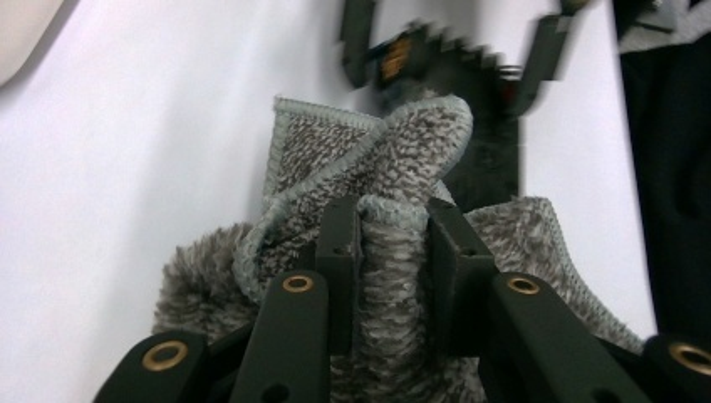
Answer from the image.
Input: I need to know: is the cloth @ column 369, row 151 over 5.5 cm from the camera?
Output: yes
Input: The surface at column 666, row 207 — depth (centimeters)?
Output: Roughly 25.1 cm.
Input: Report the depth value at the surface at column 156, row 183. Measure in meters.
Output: Depth: 0.168 m.
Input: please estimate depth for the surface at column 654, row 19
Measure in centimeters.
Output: It's about 111.1 cm away.
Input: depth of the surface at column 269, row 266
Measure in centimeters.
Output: The surface at column 269, row 266 sits about 9.8 cm away.
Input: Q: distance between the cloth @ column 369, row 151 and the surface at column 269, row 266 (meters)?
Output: Close to 0.041 m.
